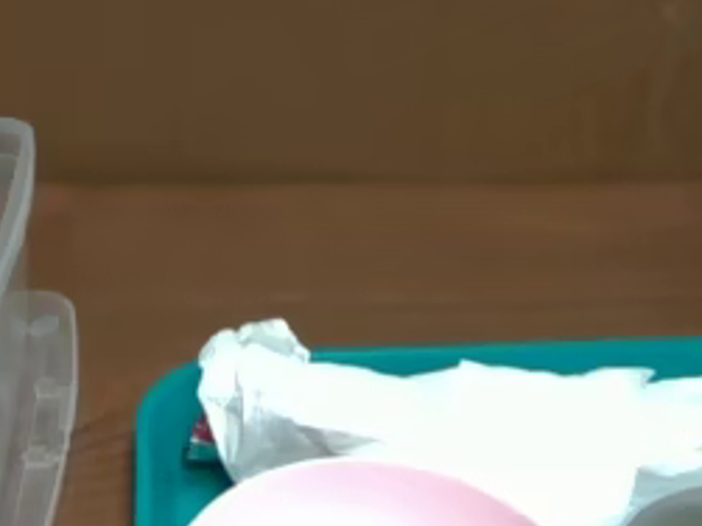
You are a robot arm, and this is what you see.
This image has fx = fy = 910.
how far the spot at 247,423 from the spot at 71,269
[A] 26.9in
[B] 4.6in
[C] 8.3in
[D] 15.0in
[C]
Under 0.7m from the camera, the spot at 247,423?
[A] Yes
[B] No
[A]
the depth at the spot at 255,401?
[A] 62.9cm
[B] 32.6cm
[B]
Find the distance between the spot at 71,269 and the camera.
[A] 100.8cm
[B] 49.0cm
[B]
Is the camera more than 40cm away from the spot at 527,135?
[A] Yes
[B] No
[A]
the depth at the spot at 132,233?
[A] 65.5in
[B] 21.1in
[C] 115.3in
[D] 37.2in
[B]
